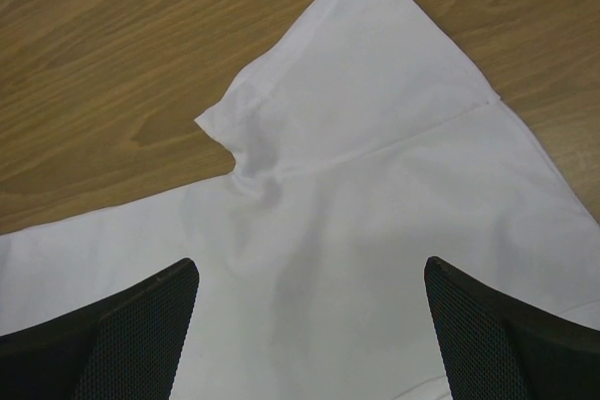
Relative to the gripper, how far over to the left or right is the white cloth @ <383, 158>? 0.045 m to the right
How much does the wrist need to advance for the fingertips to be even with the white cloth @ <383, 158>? ~0.113 m
